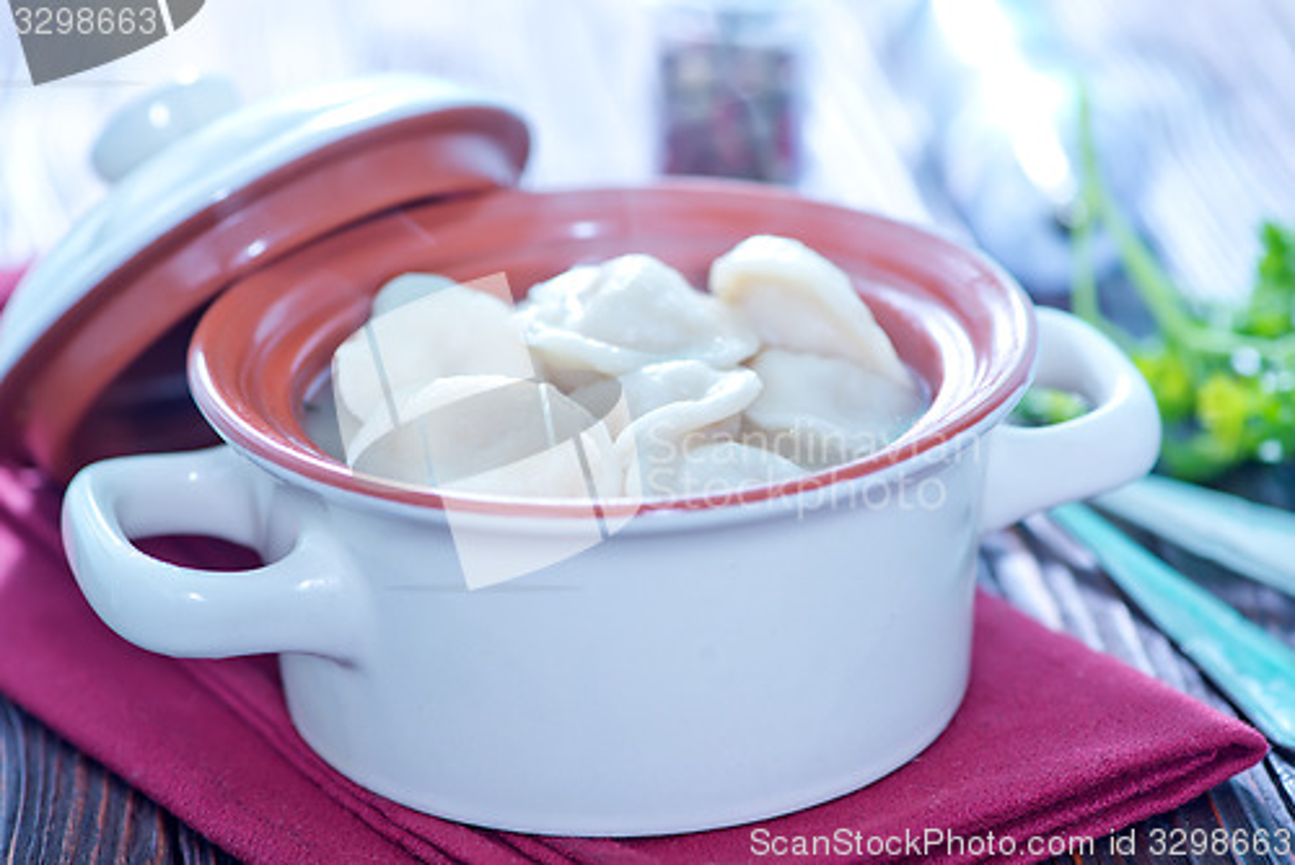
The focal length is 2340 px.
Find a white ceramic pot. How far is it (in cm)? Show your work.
Location: (609, 622)
Edge pixels: (128, 638), (1146, 467)
Apparent span = √((1146 − 128)² + (638 − 467)²) = 1032 px
Physical span ≈ 16.1 cm
Depth = focal length × physical span ÷ apparent span = 2340 × 16.1 ÷ 1032 = 36.5 cm
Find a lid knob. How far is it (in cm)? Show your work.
Location: (159, 123)
Edge pixels: (91, 161), (229, 81)
Apparent span = √((229 − 91)² + (161 − 81)²) = 160 px
Physical span ≈ 3.2 cm
Depth = focal length × physical span ÷ apparent span = 2340 × 3.2 ÷ 160 = 46.8 cm
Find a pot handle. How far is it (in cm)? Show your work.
Location: (205, 596)
Edge pixels: (63, 503), (358, 622)
Apparent span = √((358 − 63)² + (622 − 503)²) = 318 px
Physical span ≈ 5.0 cm
Depth = focal length × physical span ÷ apparent span = 2340 × 5.0 ÷ 318 = 36.8 cm
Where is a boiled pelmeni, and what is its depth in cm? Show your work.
Location: (801, 304)
Edge pixels: (723, 255), (907, 374)
Apparent span = √((907 − 723)² + (374 − 255)²) = 219 px
Physical span ≈ 3.9 cm
Depth = focal length × physical span ÷ apparent span = 2340 × 3.9 ÷ 219 = 41.7 cm
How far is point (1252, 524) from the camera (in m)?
0.463
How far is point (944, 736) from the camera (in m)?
0.392
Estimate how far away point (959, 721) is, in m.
0.396
